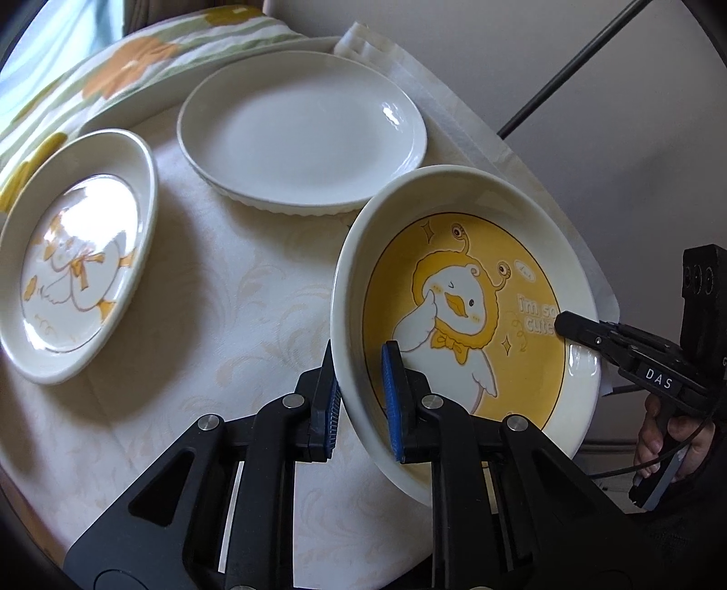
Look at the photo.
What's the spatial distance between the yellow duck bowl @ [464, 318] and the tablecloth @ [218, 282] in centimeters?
Just about 13.3 cm.
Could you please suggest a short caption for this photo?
Gripper holding a tilted dish
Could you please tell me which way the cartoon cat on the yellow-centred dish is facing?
It's actually a cartoon duck, facing forward.
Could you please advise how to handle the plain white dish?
Please grip it gently but securely by the rim, as it may be breakable.
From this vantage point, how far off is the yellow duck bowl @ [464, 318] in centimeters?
Maybe 14.5 cm.
